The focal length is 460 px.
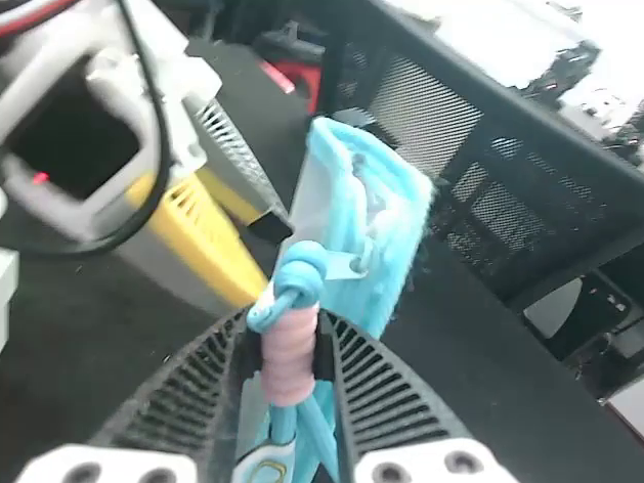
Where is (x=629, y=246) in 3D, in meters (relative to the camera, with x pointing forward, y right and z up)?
(0.493, 0.321, -0.005)

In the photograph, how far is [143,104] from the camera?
0.115m

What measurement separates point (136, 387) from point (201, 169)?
0.180 m

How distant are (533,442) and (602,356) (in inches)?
53.39

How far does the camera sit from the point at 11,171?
0.388 ft

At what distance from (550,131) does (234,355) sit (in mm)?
473

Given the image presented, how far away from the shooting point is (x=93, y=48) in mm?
111

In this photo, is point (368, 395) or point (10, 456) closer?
point (368, 395)

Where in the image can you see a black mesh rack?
(484, 171)

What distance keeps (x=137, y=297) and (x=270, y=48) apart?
137.0cm

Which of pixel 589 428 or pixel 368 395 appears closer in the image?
pixel 368 395

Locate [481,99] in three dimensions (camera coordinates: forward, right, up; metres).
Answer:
(0.515, 0.176, 0.156)

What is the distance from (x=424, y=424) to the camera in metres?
0.088

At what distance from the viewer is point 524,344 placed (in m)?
0.497

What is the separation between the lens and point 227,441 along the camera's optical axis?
0.296 ft

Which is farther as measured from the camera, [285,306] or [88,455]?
[285,306]

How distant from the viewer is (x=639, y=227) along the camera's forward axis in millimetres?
476

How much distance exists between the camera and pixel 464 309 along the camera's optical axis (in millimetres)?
495
